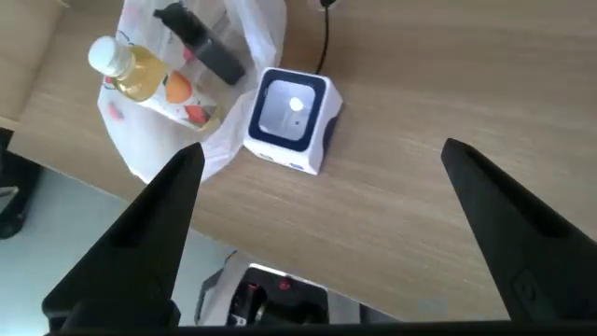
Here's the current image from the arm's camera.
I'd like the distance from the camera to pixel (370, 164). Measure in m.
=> 0.377
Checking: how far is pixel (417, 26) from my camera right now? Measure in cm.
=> 40.2
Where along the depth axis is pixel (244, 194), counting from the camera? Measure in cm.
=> 41.9
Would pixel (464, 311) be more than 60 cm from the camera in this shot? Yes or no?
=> no
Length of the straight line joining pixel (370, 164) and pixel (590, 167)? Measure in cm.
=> 22.1
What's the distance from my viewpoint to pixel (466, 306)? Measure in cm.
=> 31.2
